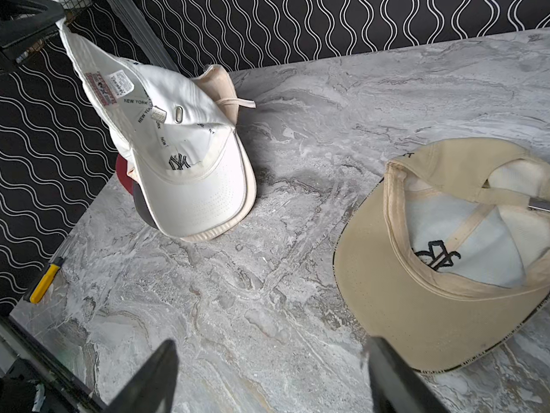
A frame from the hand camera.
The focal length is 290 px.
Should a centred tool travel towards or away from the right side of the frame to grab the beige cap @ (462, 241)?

Towards

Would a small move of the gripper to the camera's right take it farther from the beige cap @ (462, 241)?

No

